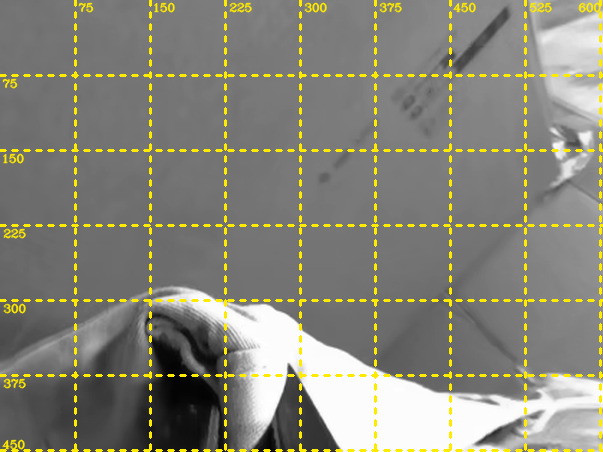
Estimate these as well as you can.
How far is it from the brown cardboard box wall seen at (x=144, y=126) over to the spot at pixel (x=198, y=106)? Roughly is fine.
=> 39 mm
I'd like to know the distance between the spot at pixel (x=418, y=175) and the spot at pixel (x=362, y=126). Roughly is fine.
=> 155 mm
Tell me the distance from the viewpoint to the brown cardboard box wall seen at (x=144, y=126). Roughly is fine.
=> 292 mm
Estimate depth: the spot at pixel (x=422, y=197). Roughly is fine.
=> 609 mm
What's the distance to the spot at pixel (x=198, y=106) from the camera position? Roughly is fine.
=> 307 mm
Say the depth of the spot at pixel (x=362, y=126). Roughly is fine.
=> 433 mm
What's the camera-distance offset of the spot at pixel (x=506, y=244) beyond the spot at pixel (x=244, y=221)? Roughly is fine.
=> 503 mm
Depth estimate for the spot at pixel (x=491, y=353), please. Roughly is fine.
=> 915 mm
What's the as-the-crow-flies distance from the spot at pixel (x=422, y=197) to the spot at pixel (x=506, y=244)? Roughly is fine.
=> 402 mm
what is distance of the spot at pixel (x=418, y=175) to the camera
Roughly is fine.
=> 562 mm
